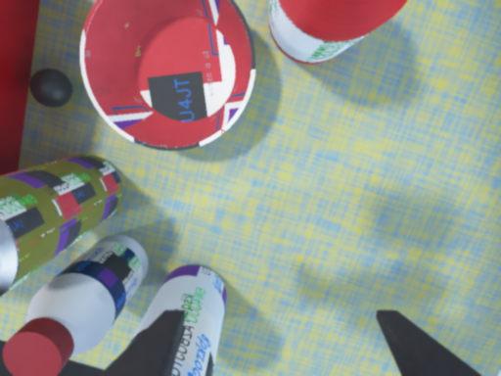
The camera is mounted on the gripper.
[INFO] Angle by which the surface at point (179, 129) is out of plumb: 20 deg
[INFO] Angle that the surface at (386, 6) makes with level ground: 63 deg
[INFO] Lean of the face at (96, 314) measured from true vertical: 25 deg
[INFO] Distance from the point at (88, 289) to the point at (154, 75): 15.0 cm
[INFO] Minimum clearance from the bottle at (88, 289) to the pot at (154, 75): 8.5 cm
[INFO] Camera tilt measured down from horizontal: 77 deg
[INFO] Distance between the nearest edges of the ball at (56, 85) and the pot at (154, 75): 3.4 cm
